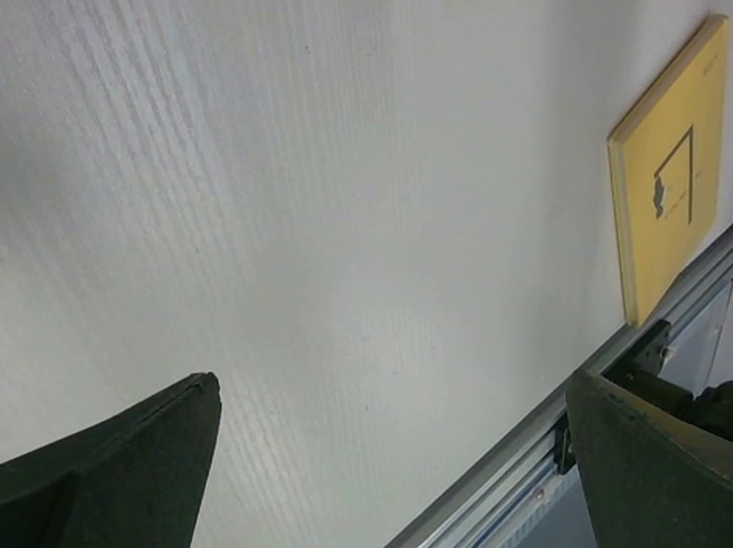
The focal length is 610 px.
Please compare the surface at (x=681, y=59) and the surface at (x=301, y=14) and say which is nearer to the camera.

the surface at (x=301, y=14)

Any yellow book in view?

yes

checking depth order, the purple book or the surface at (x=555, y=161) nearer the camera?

purple book not visible

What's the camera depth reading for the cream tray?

no cream tray visible

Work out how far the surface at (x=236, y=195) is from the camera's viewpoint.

9.0 inches

